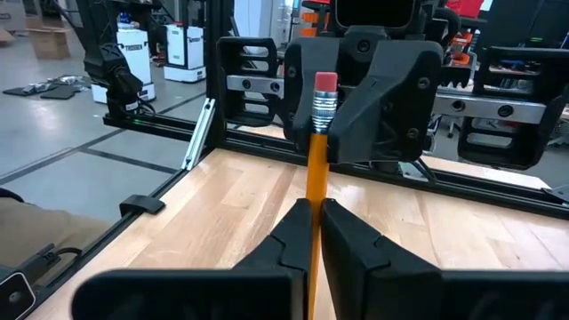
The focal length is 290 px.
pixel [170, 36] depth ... 357.3 cm.
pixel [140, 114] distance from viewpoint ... 68.0 cm.
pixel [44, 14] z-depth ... 449.9 cm.
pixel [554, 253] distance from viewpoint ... 43.9 cm.
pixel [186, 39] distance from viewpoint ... 358.4 cm.
